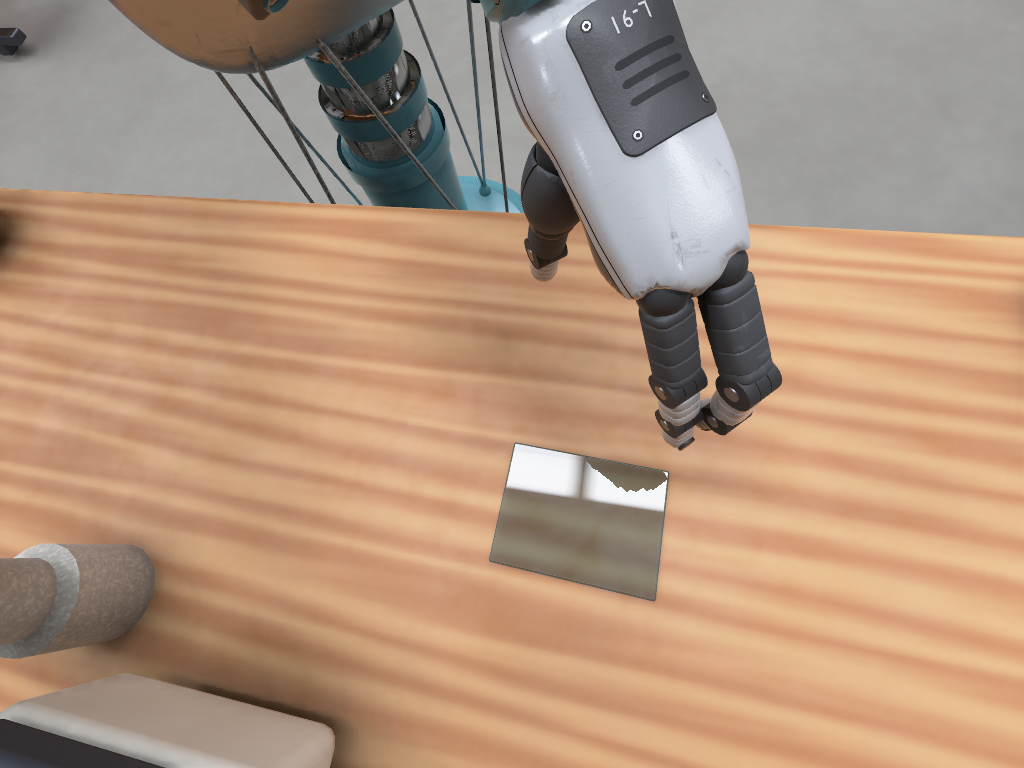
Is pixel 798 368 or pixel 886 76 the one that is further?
pixel 886 76

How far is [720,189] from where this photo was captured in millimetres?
136

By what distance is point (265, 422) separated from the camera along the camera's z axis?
335 millimetres

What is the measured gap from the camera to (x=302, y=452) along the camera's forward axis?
0.32 meters

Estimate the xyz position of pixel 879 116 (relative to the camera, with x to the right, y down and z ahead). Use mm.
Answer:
(1034, -753, 1290)

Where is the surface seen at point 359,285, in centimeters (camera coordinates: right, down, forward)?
(-12.2, -7.9, 36.6)

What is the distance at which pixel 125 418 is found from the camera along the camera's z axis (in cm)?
35.2

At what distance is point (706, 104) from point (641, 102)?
2.1 centimetres

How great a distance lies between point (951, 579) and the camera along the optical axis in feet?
0.82

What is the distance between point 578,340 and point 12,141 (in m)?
2.58

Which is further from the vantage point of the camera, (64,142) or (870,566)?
(64,142)

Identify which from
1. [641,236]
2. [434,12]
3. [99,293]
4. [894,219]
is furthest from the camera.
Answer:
[434,12]

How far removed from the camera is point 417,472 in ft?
1.01

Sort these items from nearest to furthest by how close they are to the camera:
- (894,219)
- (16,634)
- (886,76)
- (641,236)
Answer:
(641,236) → (16,634) → (894,219) → (886,76)

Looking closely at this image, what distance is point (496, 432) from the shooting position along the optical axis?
1.019ft

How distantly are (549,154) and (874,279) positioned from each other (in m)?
0.29

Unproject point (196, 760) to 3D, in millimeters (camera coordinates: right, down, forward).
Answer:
(-131, 157, 191)

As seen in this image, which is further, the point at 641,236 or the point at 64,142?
the point at 64,142

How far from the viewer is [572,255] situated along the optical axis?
1.149ft

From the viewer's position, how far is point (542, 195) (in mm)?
160

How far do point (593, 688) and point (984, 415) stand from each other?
283mm

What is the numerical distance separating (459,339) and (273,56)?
340 mm

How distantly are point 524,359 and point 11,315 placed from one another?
457 millimetres
